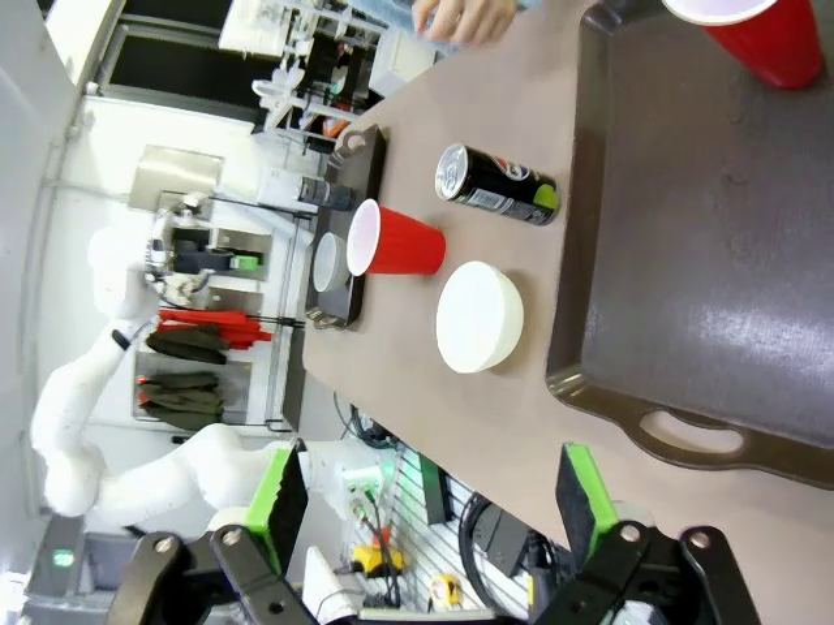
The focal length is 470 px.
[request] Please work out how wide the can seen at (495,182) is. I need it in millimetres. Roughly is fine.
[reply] 48
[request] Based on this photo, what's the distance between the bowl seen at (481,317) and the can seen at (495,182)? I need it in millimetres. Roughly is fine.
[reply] 131
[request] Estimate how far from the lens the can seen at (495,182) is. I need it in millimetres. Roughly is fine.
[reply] 400
